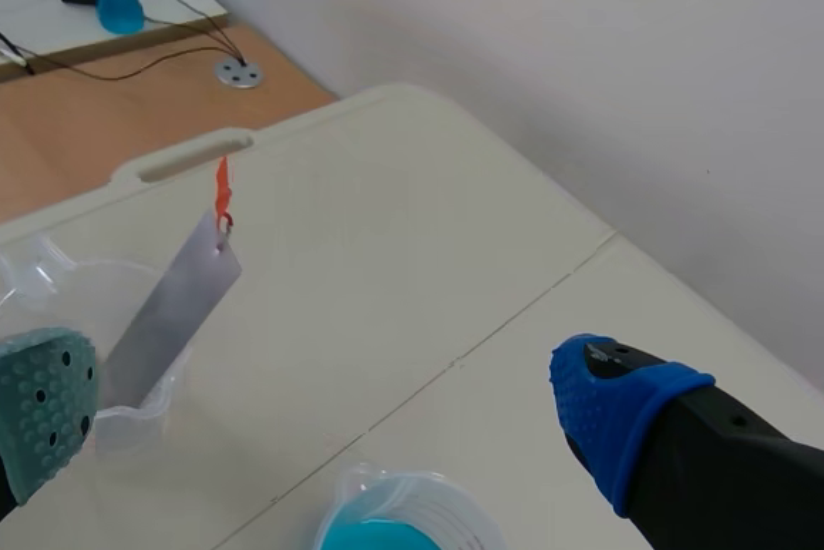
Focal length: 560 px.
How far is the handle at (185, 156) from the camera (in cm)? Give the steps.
Physical span: about 12.6 cm
Opposite edges: (111, 182), (252, 133)
Apparent span = sqrt((252 - 111)^2 + (182 - 133)^2) = 149 px
Distance = focal length * physical span / apparent span = 560 * 12.6 / 149 = 47.4 cm
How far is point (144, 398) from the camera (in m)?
0.28
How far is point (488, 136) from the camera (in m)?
0.55
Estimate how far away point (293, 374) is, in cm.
36.6
